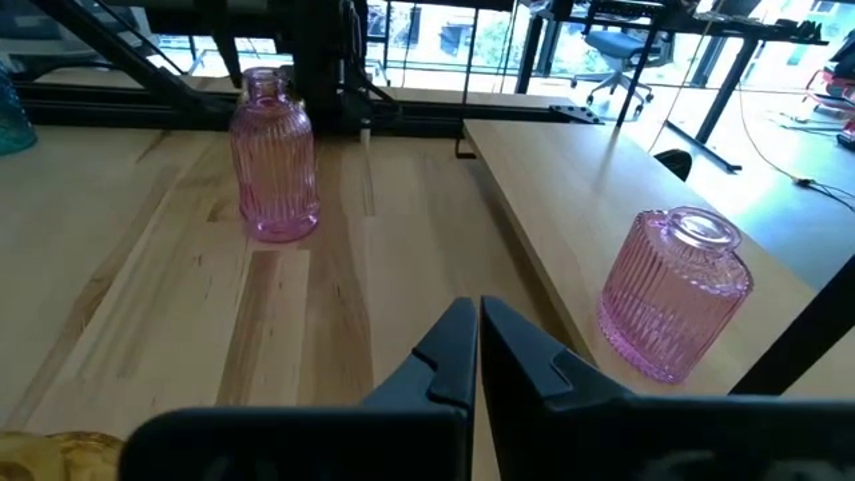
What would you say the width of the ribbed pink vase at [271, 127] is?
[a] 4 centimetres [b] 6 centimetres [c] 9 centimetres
b
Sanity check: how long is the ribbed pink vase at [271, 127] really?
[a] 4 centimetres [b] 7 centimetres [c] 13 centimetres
c
